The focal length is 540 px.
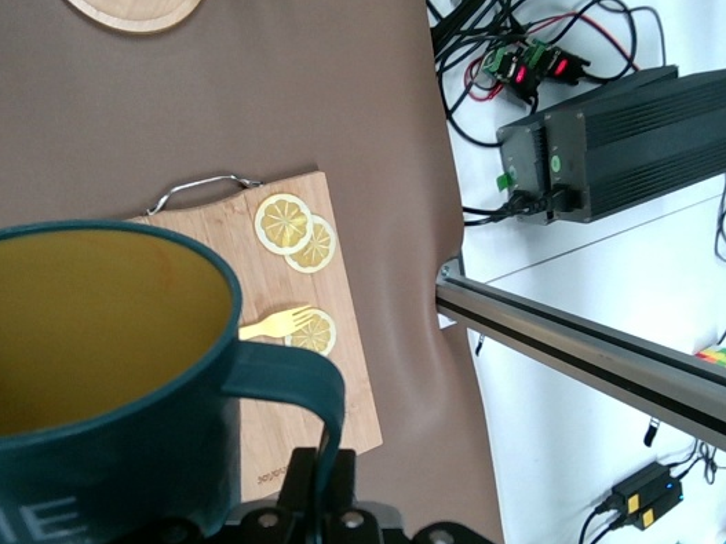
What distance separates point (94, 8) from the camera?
1.447ft

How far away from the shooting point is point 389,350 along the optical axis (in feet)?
2.03

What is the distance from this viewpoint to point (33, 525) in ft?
0.30

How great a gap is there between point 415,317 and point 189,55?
357mm

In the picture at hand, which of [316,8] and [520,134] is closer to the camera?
[316,8]

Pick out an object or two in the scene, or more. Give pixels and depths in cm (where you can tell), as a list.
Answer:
- handle [291,386]: 11.6 cm
- cup [64,416]

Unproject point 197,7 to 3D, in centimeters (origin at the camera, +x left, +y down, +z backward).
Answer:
(14.7, -23.4, -48.0)

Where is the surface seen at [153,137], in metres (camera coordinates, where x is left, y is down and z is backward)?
(0.189, -0.121, -0.484)

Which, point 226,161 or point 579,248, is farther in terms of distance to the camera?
point 579,248

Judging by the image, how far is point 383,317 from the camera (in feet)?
1.99

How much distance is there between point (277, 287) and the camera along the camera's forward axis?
0.54m

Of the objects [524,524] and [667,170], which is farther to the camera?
[524,524]

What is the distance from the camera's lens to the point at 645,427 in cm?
89.4

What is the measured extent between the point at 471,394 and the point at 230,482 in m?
0.60

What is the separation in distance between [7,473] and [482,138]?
24.58 inches

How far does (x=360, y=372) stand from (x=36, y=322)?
1.591 feet

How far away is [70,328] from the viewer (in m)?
0.14

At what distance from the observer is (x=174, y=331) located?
0.14 meters
